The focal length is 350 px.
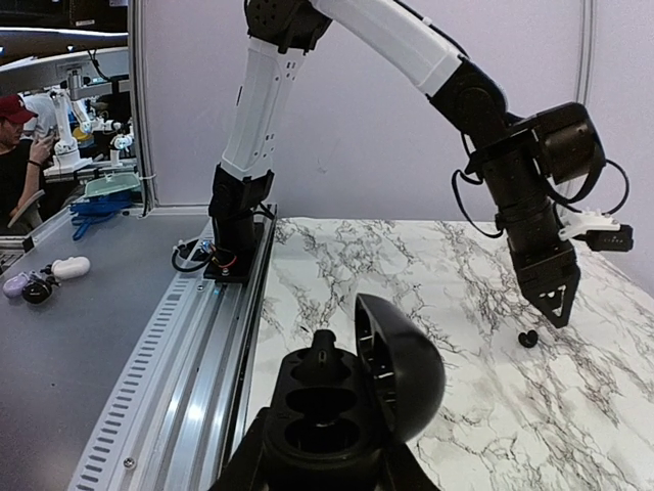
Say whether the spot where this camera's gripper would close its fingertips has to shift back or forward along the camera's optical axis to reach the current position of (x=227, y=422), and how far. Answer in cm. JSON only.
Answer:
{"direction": "forward", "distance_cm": 19.2}

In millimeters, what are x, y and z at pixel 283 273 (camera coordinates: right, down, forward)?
(-52, 45, 522)

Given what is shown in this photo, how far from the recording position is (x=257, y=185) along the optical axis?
1.663ft

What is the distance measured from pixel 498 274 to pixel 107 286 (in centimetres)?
62.2

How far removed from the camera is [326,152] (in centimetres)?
72.2

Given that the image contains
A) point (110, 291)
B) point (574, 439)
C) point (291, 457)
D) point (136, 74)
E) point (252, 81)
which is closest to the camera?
point (291, 457)

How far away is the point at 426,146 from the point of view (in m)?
0.72

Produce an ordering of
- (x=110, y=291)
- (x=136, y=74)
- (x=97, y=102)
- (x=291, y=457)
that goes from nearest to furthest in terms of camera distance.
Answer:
(x=291, y=457) < (x=110, y=291) < (x=136, y=74) < (x=97, y=102)

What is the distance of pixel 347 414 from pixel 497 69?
31.96 inches

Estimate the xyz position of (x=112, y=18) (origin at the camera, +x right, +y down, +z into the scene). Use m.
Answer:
(-0.518, -0.563, 0.658)

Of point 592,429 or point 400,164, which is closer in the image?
point 592,429

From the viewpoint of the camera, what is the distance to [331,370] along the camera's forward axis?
91 millimetres

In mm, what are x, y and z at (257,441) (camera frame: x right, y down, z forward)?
(-15, 49, 77)

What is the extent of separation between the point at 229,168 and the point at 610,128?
0.81m

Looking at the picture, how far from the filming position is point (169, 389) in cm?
31.4

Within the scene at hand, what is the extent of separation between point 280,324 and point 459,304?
245mm

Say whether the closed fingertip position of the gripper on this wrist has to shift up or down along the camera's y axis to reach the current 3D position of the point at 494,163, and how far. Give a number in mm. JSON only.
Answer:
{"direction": "up", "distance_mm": 126}

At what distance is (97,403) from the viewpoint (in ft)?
0.93

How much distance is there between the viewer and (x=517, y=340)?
0.39 metres

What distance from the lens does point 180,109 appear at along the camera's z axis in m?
0.67

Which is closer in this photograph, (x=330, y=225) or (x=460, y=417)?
(x=460, y=417)

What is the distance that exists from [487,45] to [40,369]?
959 mm

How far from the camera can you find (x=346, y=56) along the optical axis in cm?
63.6

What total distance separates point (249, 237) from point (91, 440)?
0.38 meters

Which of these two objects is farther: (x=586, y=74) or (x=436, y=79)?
(x=586, y=74)

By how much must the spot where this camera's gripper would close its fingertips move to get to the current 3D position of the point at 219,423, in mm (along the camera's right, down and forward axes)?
(-92, 112, 190)

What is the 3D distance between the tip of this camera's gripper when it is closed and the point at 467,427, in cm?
26.1
